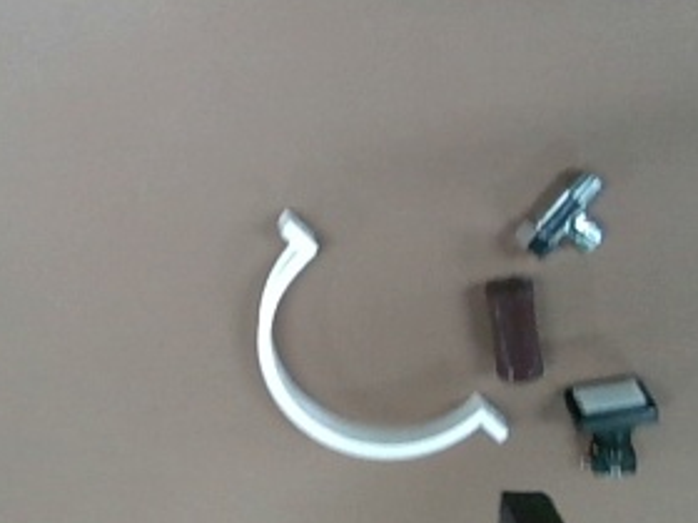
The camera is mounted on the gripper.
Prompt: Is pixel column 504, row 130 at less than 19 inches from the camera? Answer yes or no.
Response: no

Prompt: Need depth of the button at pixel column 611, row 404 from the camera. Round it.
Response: approx. 25 inches

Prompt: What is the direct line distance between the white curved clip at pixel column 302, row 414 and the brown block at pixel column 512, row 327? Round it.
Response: approx. 6 inches

